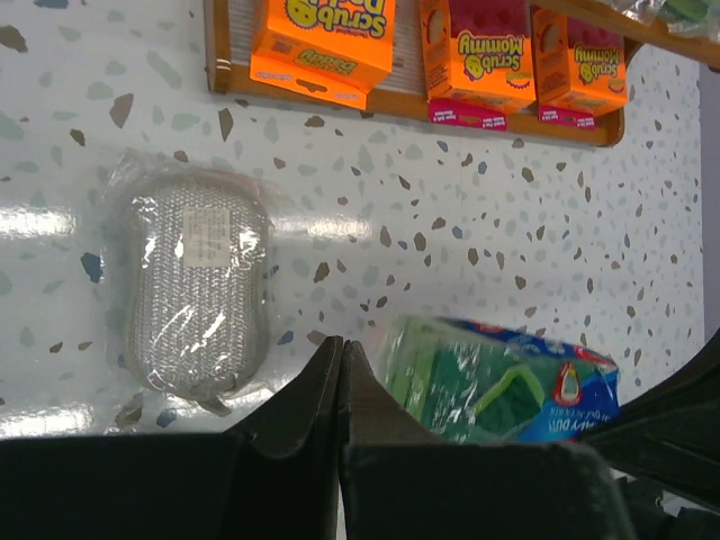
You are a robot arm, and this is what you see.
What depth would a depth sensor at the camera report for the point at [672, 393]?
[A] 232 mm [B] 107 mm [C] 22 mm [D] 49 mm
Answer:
A
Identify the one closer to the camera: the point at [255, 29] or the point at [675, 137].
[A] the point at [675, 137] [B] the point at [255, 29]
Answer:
B
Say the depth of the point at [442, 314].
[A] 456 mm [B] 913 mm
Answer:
A
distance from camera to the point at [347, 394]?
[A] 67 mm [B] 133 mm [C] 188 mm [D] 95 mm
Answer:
D
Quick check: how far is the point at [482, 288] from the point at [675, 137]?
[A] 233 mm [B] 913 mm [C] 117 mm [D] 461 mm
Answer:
D
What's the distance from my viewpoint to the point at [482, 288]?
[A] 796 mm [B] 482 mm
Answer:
B
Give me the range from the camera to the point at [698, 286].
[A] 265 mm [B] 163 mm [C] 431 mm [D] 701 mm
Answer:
D
